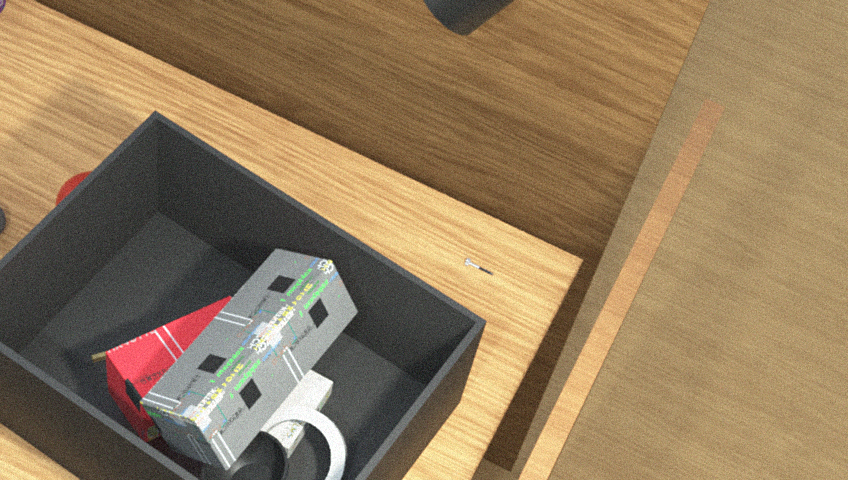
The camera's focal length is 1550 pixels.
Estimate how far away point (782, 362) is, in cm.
267.4
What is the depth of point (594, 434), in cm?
254.9
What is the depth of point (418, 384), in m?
1.62
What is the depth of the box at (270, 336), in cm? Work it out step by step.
True size ≈ 22.7 cm
Opposite edges: (171, 449), (334, 266)
Size in the image = √((334 - 171)² + (449 - 266)²) = 245 px
Distance from the camera = focal length × true size / size in the image = 1550 × 22.7 / 245 = 143.6 cm
